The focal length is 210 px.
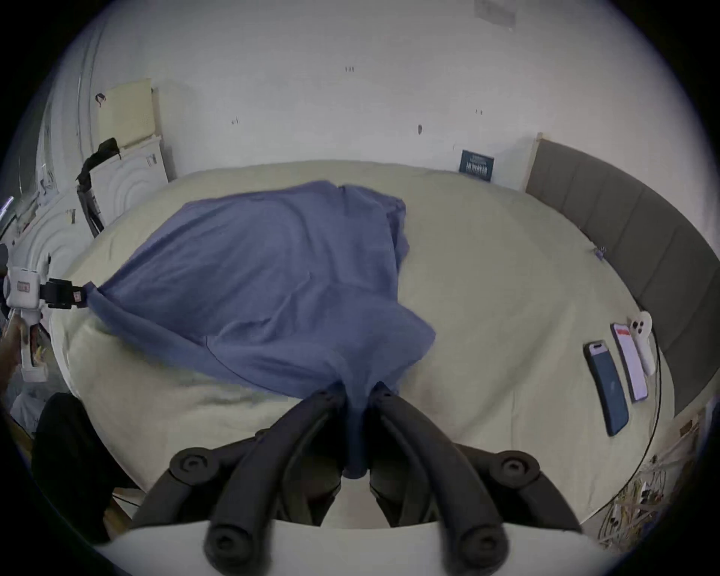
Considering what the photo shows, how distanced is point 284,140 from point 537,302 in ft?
3.885

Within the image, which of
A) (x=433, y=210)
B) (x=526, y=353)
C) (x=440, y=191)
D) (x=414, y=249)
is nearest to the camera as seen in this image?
(x=526, y=353)

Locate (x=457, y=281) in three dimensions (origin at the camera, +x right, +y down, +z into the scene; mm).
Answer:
(133, -10, 273)

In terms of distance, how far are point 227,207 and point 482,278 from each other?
17.98 inches

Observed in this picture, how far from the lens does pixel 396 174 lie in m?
0.677

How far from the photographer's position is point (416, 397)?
0.167m

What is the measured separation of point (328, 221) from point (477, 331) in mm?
254

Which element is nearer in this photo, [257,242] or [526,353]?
[526,353]

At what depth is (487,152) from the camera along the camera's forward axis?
77.5 centimetres

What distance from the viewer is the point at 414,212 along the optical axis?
423mm

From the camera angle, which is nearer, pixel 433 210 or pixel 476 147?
pixel 433 210

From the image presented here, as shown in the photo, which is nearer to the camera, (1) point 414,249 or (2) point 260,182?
(1) point 414,249

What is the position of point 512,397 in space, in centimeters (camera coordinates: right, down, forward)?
(15.0, 10.7, 15.7)

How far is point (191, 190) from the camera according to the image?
62.4cm

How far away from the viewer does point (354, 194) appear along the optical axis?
367mm

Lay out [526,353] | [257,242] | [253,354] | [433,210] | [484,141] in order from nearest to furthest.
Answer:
[253,354] → [526,353] → [257,242] → [433,210] → [484,141]

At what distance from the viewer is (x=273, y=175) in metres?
0.664

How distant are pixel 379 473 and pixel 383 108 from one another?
111.3 centimetres

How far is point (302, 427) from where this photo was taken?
62 mm

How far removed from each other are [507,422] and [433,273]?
20.6 centimetres

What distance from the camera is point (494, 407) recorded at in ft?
0.503

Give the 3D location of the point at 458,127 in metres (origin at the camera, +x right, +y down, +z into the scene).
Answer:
(0.451, -0.744, 0.731)

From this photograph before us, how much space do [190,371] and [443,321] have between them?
274 mm
